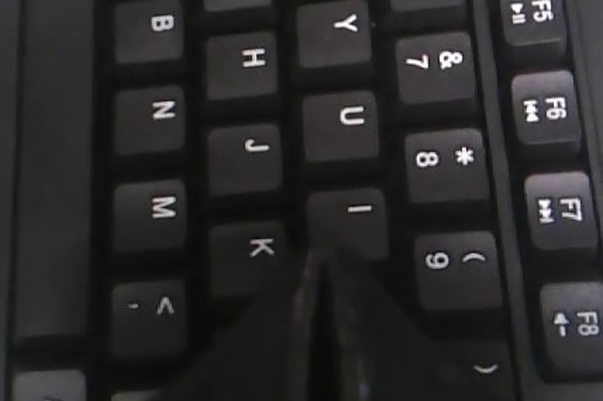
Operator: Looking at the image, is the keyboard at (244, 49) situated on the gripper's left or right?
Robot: I'd say left.
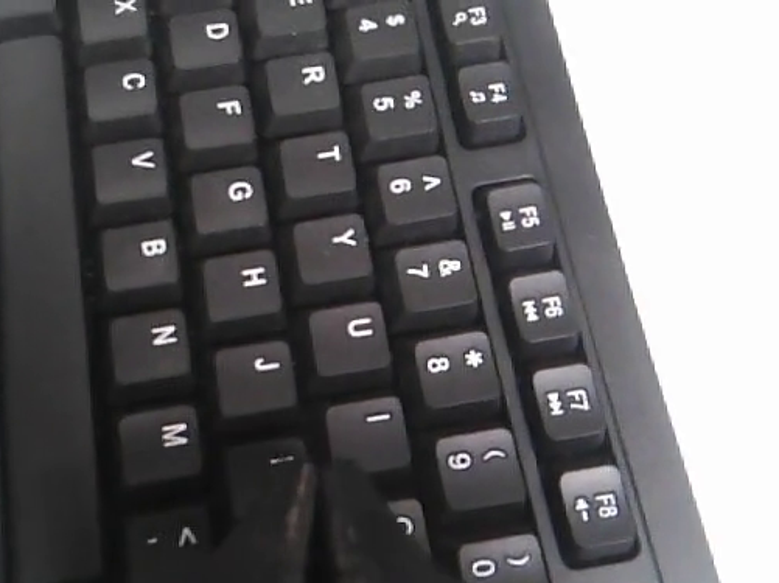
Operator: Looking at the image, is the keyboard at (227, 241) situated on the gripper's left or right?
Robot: I'd say left.
